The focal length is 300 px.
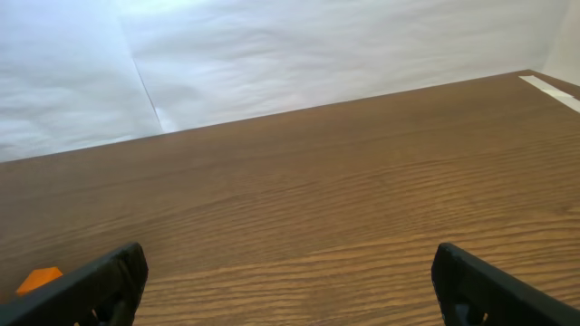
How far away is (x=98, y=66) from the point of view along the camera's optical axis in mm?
555

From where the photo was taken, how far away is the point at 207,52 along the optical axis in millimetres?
558

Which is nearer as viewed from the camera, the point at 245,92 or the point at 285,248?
the point at 285,248

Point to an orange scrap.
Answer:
(39, 280)

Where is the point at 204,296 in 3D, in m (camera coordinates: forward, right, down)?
(0.292, -0.083, 0.129)

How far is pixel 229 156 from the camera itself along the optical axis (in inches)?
20.37

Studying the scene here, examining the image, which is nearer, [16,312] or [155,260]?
[16,312]

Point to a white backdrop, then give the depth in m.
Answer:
(273, 54), 0.572 m

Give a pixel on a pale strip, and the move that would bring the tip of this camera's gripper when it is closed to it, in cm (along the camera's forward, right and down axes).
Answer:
[548,87], offset (46.0, 49.4, -18.1)

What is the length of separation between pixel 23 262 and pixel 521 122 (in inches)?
29.10

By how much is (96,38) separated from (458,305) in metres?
0.652

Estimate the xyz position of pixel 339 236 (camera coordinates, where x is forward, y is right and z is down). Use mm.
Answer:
(331, 56, 79)

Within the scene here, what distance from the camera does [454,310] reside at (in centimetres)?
8.5

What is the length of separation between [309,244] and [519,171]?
287mm

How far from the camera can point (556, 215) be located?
311 millimetres

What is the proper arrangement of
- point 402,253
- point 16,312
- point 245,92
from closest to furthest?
point 16,312, point 402,253, point 245,92

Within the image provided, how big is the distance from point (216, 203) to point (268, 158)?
0.404 feet

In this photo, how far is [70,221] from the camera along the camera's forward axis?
427 millimetres

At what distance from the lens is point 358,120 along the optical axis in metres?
0.557

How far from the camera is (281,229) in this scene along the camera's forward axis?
0.354 meters
